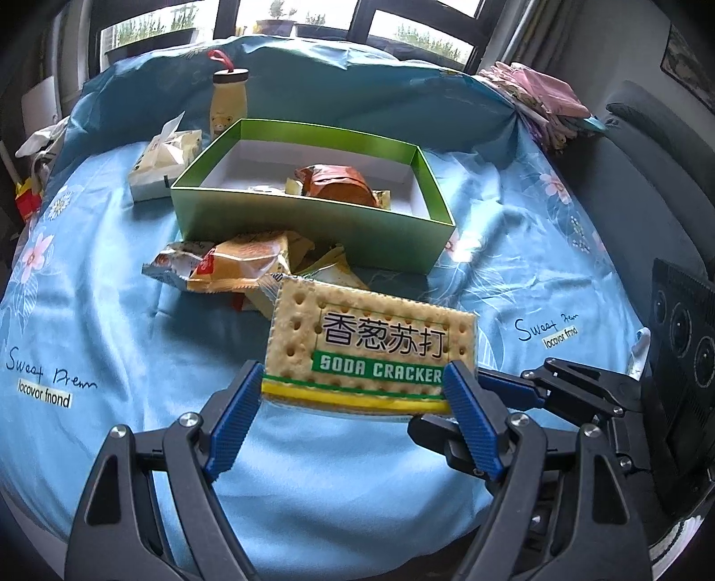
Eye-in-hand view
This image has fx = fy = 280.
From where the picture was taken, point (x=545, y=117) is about 52 cm away.
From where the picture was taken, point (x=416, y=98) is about 50 cm away.
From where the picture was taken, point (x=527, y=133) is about 57 cm away.
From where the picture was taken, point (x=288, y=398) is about 10 cm away.
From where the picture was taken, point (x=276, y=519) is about 12 cm away.
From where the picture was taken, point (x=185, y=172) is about 21 cm away.
